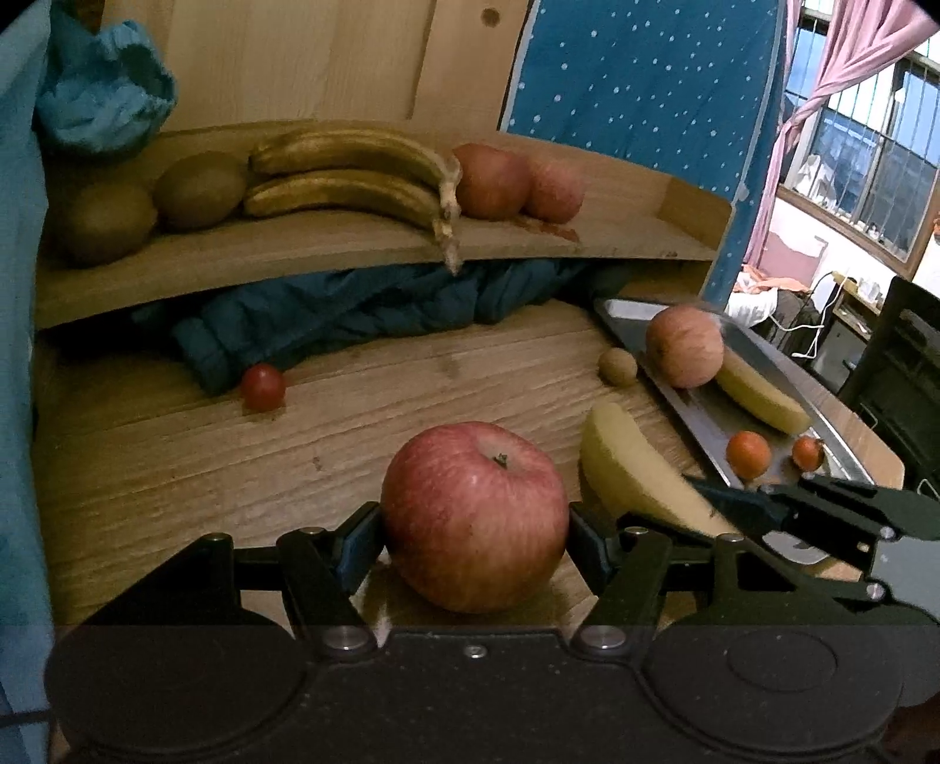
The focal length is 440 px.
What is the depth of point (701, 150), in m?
0.485
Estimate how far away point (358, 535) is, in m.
0.120
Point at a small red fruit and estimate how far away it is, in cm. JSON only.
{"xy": [263, 385], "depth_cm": 21.1}
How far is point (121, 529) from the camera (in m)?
0.142
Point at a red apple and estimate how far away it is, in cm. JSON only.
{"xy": [474, 518], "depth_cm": 12.4}
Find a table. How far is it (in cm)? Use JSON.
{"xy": [177, 471], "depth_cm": 17.5}
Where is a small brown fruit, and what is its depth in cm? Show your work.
Location: (617, 367)
Edge pixels: (618, 347), (618, 388)
Apparent size = 388 - 347 = 41 px
True size: about 2.9 cm
Depth = focal length * true size / apparent size = 440 * 2.9 / 41 = 31.1 cm
